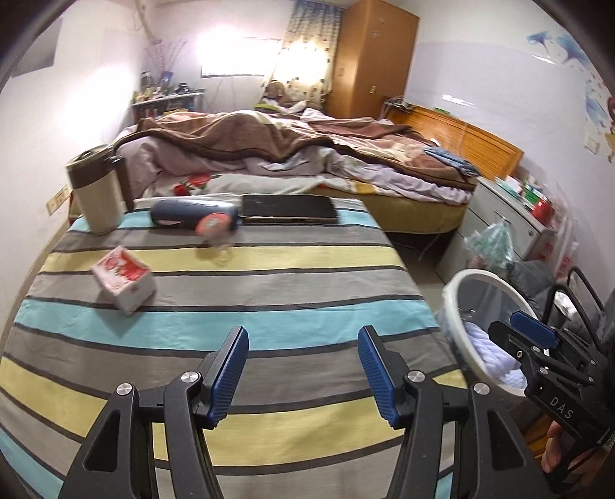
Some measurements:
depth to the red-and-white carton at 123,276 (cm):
19
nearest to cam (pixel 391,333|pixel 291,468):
pixel 291,468
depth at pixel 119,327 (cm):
18
